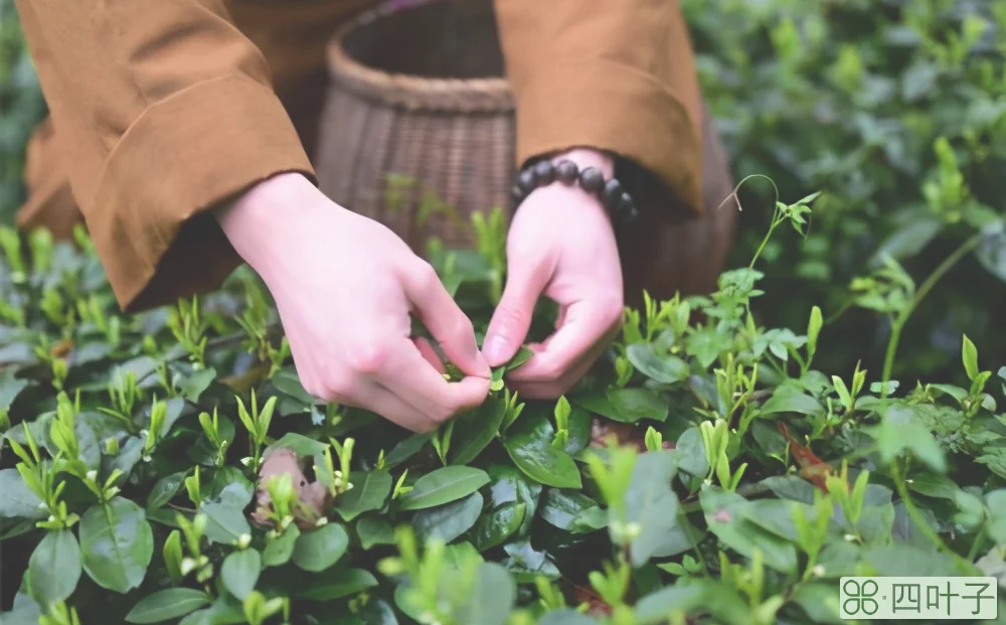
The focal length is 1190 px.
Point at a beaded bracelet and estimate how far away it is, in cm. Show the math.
Pixel: (585, 182)
Opposite edges: (520, 172), (634, 202)
Apparent size = √((634 - 520)² + (202 - 172)²) = 118 px
Real size ≈ 7.4 cm
Depth = focal length · real size / apparent size = 1190 · 7.4 / 118 = 74.6 cm
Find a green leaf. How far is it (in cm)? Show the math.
Pixel: (654, 509)
Opposite edges: (652, 452), (656, 557)
Apparent size = √((656 - 652)² + (557 - 452)²) = 105 px
Real size ≈ 4.9 cm
Depth = focal length · real size / apparent size = 1190 · 4.9 / 105 = 55.5 cm
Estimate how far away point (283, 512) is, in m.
0.600
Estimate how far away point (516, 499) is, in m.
0.643
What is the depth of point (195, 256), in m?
0.733
